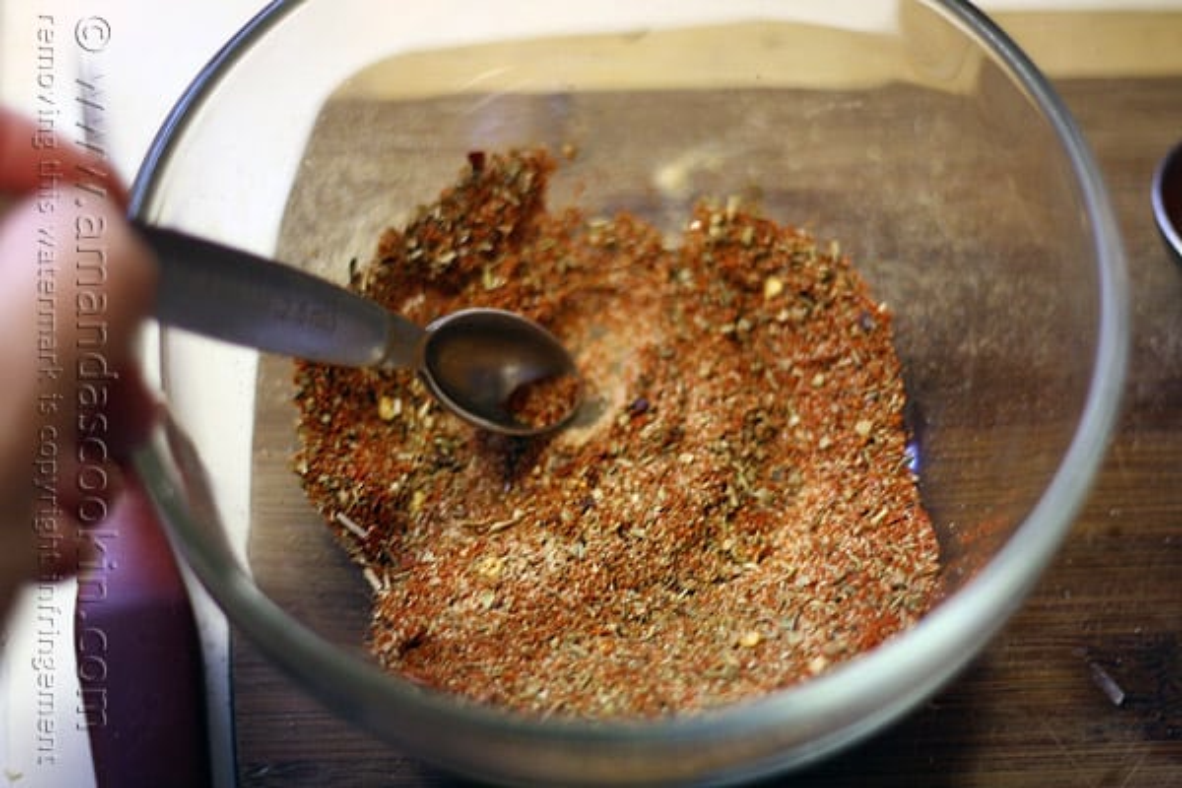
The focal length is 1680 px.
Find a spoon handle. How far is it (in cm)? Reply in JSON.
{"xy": [272, 306], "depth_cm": 26.4}
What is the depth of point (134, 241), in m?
0.244
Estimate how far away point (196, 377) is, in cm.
29.5
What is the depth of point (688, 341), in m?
0.341
